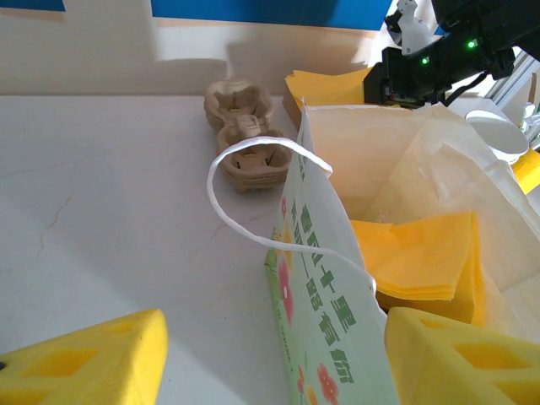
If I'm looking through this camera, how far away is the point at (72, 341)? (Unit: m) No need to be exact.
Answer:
I'd estimate 0.07 meters.
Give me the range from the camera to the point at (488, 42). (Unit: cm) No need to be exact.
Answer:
Around 32 centimeters.
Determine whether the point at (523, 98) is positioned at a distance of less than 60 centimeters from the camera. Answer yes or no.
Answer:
no
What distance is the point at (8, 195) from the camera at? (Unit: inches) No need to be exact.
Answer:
Roughly 17 inches.
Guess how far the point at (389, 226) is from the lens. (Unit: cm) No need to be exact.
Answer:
Roughly 28 centimeters.
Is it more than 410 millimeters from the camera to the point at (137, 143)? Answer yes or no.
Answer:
yes
